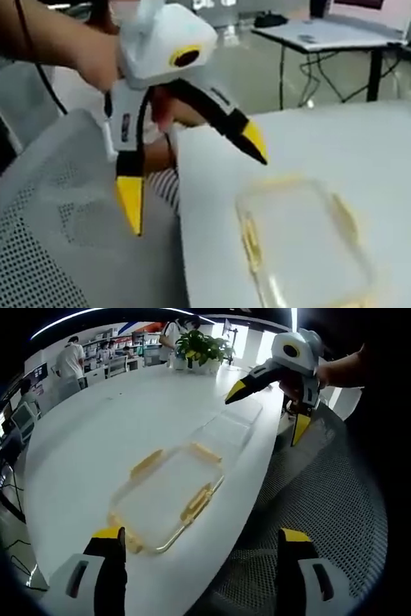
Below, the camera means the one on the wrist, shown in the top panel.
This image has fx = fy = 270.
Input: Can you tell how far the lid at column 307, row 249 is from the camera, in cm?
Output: 24.0 centimeters, roughly.
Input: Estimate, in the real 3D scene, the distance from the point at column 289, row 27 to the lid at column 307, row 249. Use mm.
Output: Close to 588 millimeters.
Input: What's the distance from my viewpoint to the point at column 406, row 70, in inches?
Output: That's 131.0 inches.
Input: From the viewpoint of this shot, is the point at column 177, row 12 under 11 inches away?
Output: yes
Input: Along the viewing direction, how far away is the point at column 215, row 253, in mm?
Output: It's about 262 millimeters away.
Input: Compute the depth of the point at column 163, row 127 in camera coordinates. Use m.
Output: Somewhere near 0.279 meters.
